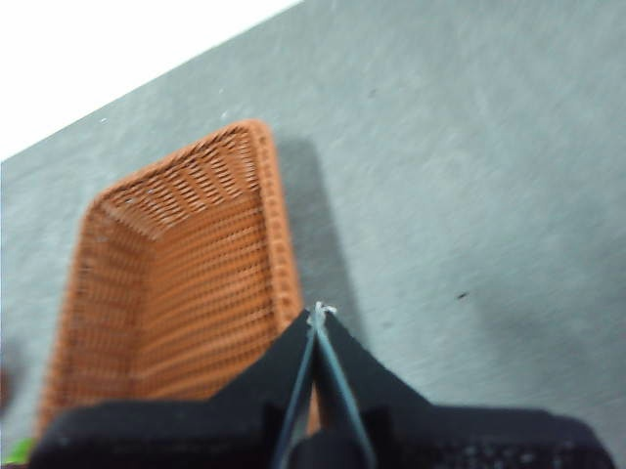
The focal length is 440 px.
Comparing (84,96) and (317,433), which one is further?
(84,96)

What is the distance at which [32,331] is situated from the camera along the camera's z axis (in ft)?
1.43

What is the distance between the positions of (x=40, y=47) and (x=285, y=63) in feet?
1.12

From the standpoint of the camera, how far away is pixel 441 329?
0.920 ft

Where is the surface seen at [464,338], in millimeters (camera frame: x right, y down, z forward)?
(88, 65, 272)

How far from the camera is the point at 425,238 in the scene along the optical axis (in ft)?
1.06

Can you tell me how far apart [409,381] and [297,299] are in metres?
0.09

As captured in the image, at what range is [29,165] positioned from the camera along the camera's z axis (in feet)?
2.18

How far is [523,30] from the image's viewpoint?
1.352 ft

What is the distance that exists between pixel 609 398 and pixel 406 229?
0.533 ft

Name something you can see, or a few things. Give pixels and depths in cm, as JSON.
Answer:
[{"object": "basket", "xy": [177, 283], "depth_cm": 37.6}]

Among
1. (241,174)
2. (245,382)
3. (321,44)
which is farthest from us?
(321,44)

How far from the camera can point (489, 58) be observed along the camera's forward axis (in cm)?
40.8

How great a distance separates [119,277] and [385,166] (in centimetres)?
24.5

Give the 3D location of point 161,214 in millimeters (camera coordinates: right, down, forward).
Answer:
(-151, -18, 419)

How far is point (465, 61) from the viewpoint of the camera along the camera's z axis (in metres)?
0.42

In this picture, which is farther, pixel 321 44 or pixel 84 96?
pixel 84 96

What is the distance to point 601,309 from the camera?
0.25 meters
